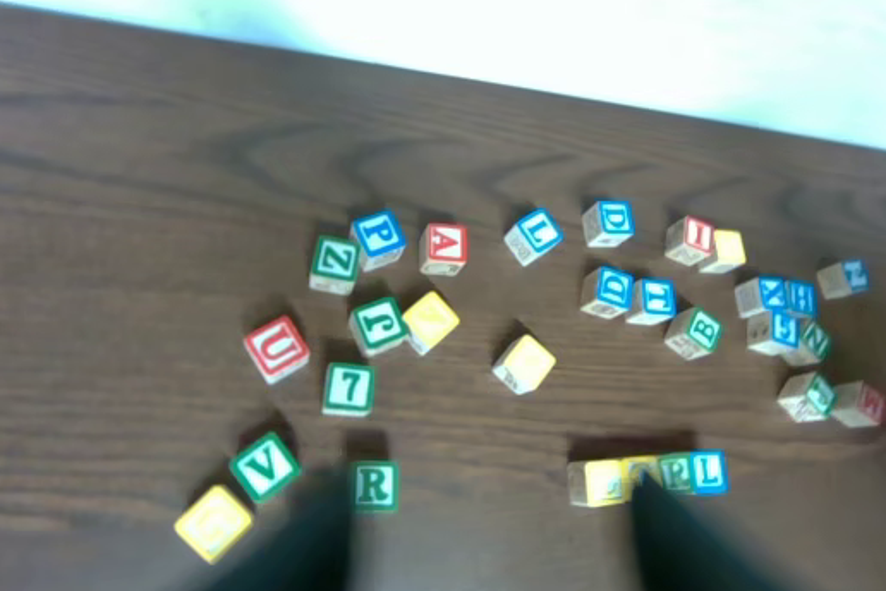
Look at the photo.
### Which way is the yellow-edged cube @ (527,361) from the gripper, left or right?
Right.

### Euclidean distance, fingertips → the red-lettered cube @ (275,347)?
29.0 centimetres.

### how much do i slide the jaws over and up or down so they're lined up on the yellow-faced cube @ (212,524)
Left by 15.6 centimetres / down by 18.5 centimetres.

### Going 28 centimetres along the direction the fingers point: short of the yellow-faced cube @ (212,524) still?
Nope.

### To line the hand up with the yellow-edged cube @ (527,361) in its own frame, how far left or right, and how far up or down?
Right by 2.9 centimetres / down by 15.2 centimetres.

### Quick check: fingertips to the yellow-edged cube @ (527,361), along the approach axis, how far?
27.1 centimetres.

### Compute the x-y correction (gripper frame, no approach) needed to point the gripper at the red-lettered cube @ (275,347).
Left by 13.4 centimetres / down by 11.5 centimetres.

